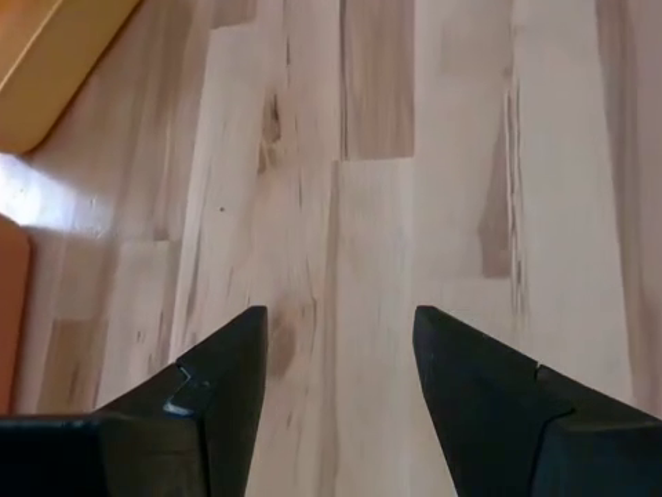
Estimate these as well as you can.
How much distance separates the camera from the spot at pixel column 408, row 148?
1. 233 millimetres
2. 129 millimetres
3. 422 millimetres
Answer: 1
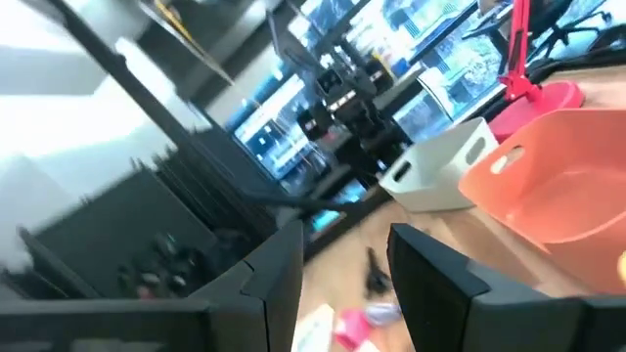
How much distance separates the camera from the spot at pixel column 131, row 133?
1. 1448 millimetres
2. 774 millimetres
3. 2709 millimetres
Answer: 3
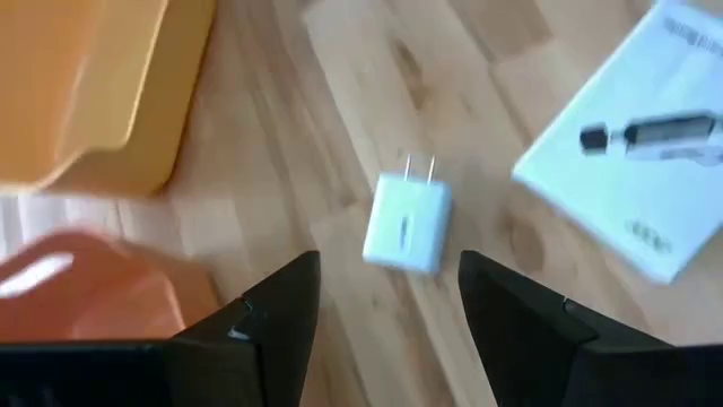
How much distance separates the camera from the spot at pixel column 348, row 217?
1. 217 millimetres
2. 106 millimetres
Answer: 1
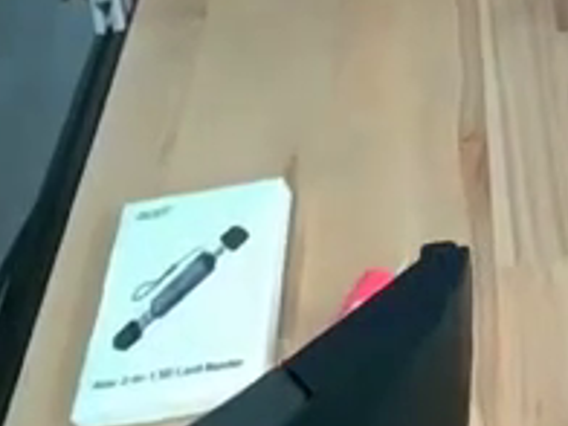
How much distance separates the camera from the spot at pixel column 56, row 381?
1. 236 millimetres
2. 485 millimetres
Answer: 2
